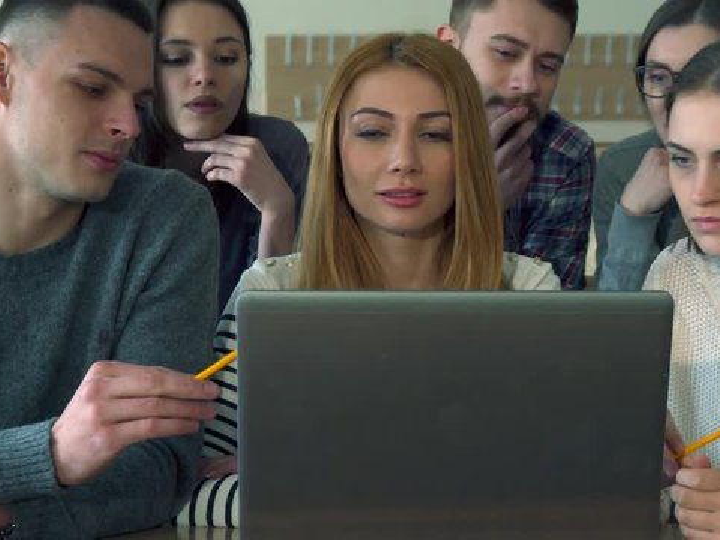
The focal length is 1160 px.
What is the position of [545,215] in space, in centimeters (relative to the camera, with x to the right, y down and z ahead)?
(34, -10, 215)

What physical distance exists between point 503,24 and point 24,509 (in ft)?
4.31

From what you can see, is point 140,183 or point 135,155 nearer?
point 140,183

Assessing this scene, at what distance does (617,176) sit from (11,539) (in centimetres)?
155

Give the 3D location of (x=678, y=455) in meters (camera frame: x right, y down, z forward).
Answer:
(0.32, 0.18, 1.16)

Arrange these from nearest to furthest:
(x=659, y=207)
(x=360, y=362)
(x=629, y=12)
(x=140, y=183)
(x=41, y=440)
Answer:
(x=360, y=362)
(x=41, y=440)
(x=140, y=183)
(x=659, y=207)
(x=629, y=12)

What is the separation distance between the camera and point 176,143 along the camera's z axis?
2.11 m

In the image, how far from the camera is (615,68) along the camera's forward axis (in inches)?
147

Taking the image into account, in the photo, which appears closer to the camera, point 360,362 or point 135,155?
point 360,362

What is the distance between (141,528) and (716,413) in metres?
0.74

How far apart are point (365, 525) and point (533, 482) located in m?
0.14

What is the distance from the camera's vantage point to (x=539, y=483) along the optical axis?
923mm

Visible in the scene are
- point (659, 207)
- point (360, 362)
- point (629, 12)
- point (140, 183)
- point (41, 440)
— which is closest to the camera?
point (360, 362)

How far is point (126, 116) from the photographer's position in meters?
1.49

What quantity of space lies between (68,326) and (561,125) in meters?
1.16

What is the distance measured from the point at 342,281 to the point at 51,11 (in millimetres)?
519

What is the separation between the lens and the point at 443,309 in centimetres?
90

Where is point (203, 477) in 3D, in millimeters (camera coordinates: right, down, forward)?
(-186, 247, 1387)

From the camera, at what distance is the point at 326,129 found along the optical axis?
160cm

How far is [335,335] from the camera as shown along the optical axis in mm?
904

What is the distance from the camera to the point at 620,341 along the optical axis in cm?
91

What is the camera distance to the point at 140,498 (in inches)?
48.4

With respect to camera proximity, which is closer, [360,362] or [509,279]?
[360,362]
